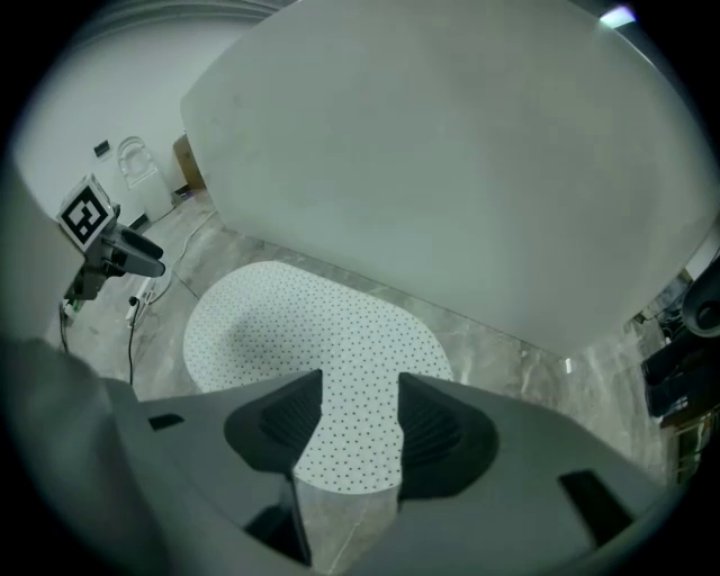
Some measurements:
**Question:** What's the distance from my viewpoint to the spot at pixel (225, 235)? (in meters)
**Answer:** 0.648 m

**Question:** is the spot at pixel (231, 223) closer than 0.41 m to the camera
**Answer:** nope

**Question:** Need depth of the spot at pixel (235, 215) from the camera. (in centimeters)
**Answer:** 57.7 cm

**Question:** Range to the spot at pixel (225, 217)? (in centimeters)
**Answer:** 60.8 cm

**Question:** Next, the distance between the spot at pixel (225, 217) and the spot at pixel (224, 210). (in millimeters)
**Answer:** 44 mm

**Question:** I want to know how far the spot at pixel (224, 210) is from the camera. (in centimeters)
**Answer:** 57.4 cm

